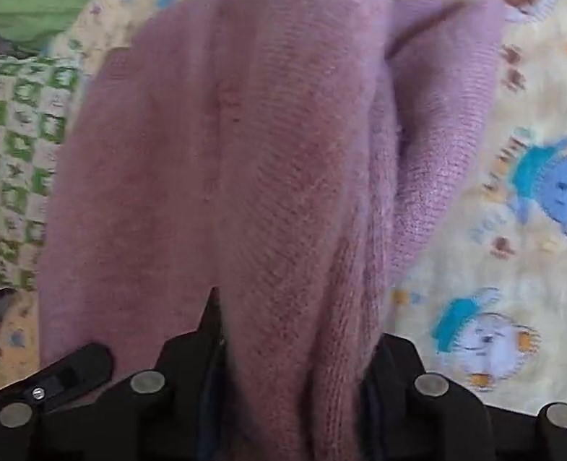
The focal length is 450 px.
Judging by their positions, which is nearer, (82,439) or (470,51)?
(82,439)

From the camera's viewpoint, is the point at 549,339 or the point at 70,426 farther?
the point at 549,339

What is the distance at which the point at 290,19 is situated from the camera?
93 mm

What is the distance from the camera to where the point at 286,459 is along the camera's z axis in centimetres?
8.1

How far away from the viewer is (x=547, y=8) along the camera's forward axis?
0.119 meters

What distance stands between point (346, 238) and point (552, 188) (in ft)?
0.289

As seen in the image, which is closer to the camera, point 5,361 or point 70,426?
point 70,426

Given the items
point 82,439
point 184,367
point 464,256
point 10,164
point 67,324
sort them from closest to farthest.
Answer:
1. point 82,439
2. point 184,367
3. point 464,256
4. point 67,324
5. point 10,164

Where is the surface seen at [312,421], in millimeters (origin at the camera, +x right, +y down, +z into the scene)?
(5, 37, 80)

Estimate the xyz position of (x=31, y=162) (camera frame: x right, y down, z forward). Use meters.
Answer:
(-0.333, -0.082, 0.515)

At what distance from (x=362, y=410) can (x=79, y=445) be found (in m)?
0.052

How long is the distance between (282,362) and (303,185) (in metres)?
0.033

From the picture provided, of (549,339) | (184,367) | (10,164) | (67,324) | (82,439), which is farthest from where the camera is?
(10,164)

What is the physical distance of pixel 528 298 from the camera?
0.127m

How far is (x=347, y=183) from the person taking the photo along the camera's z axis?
82 mm

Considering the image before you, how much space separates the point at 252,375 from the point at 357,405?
0.021 m

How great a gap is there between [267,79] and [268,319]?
0.165 feet

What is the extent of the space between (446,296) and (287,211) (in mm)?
91

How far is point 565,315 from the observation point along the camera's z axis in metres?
0.118

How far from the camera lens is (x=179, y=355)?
0.093 metres

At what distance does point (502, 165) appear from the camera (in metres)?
0.138

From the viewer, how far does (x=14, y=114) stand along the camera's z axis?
50.2 centimetres

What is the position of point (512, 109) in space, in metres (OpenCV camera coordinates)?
(0.079, -0.040, 0.135)
